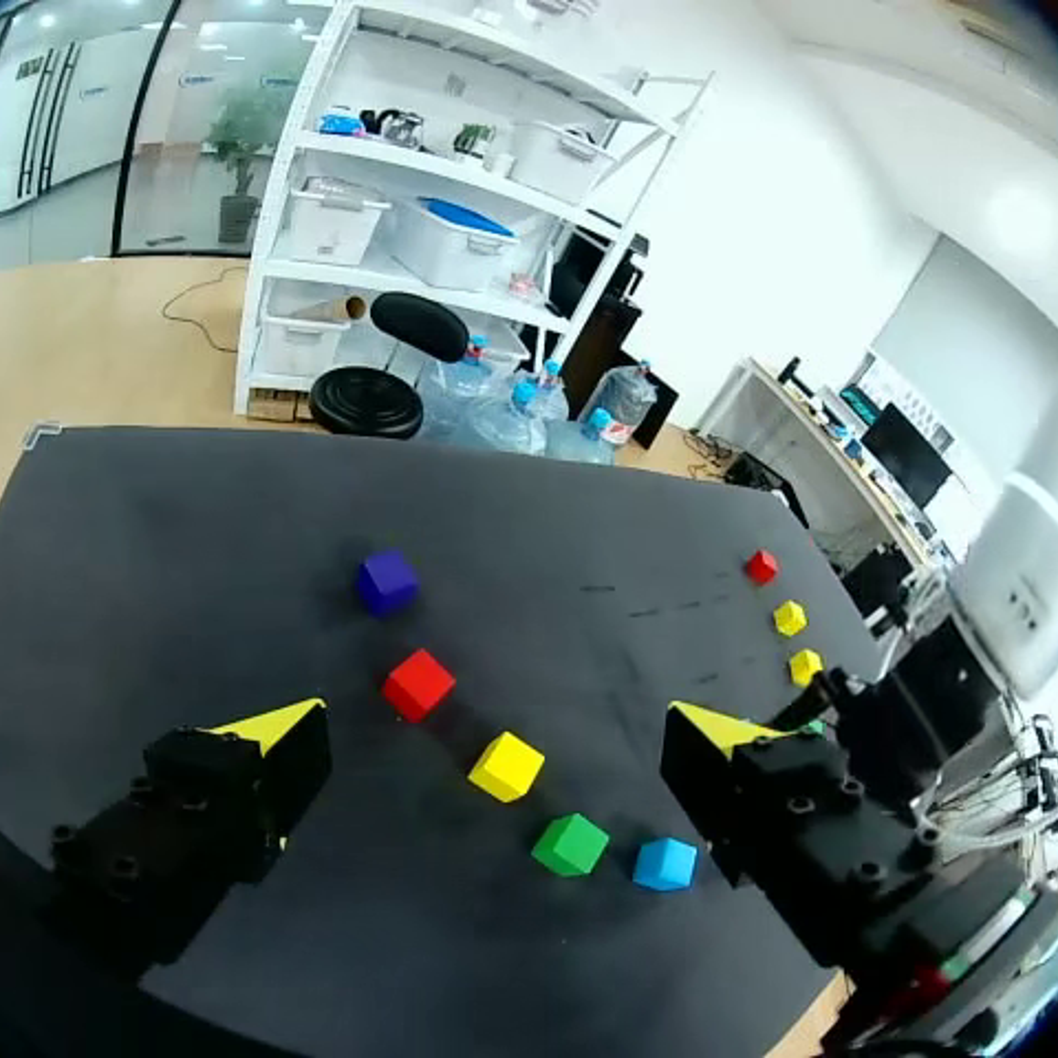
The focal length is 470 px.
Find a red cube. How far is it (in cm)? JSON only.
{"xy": [417, 684], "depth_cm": 26.1}
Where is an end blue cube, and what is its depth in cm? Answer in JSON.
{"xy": [389, 585], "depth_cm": 30.0}
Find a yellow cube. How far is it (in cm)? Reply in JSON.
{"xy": [505, 772], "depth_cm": 24.4}
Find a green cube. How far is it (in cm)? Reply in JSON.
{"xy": [574, 843], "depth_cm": 22.6}
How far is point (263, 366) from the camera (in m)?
1.348
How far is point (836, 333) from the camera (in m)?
2.337
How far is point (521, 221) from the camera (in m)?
1.561
